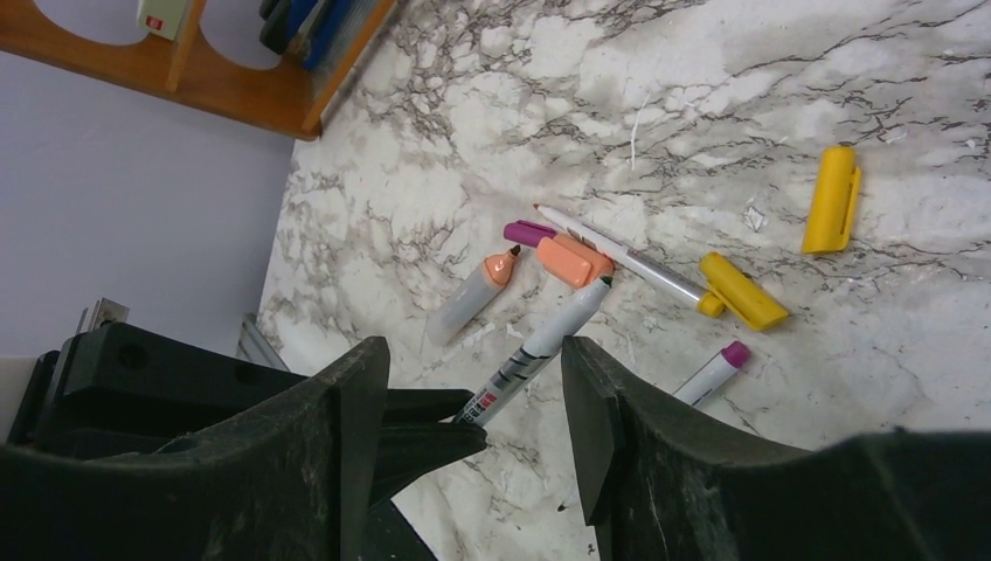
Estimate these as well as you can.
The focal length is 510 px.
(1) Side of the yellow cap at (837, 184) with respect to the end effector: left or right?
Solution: Right
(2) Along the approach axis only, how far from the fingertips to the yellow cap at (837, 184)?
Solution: 6.8 centimeters
